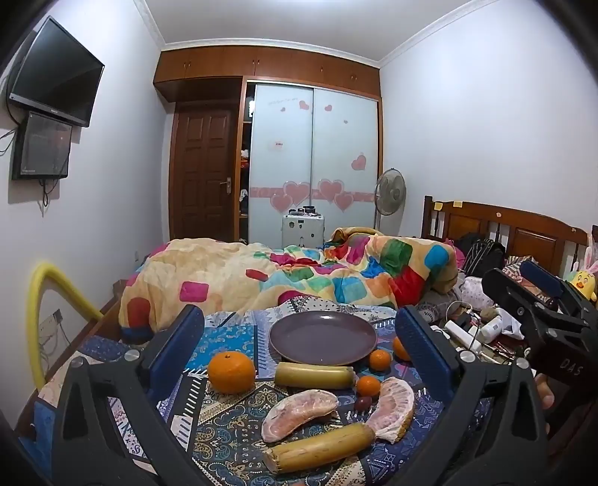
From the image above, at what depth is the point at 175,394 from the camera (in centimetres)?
23.1

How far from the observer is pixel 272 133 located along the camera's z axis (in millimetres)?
2089

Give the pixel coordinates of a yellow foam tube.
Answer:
[33,317]

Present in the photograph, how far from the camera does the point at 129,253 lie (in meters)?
1.644

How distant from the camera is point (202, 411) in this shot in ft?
0.701

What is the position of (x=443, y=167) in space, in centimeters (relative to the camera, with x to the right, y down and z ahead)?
(112.7, -58.0, 148.9)

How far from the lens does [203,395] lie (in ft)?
0.798

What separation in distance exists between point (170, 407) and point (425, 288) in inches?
31.35

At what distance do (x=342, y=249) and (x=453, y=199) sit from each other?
983 millimetres

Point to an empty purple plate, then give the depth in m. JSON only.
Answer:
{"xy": [321, 337], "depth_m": 0.405}

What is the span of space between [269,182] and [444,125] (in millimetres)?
1682

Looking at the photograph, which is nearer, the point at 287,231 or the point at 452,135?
the point at 452,135

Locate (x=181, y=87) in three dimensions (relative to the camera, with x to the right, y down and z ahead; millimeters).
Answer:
(-1316, -1702, 1877)

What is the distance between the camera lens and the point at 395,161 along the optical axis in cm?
212.6

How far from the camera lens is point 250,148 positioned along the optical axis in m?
2.079

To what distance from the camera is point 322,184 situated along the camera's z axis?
89.71 inches

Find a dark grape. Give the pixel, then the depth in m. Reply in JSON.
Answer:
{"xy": [363, 403], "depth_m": 0.227}

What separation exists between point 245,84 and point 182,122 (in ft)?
3.451

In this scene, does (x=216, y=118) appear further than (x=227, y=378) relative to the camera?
Yes

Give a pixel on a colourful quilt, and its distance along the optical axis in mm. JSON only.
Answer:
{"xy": [284, 277], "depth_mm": 759}

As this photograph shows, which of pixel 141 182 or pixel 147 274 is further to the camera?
pixel 141 182
